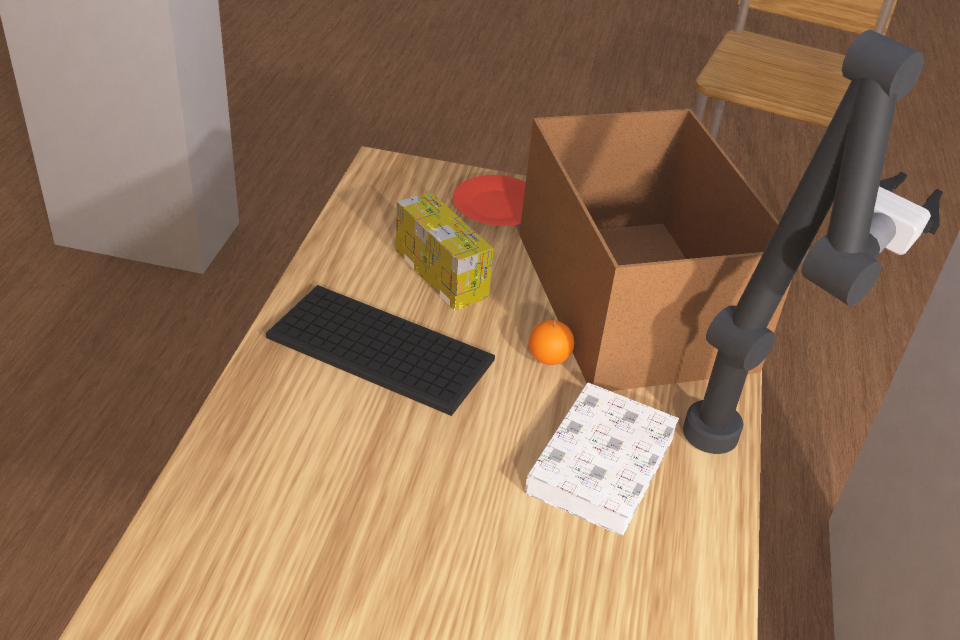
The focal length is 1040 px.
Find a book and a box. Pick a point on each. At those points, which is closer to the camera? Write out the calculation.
Book: pixel (602, 458), depth: about 130.9 cm
Box: pixel (443, 250), depth: about 153.1 cm
Compare the depths: 130.9 < 153.1
Closer: book
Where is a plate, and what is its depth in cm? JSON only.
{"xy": [491, 199], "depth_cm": 179.6}
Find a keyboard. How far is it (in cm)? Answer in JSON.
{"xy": [382, 349], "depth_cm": 146.2}
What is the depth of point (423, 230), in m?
1.563
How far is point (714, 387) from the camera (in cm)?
132.9
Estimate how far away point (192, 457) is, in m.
1.308
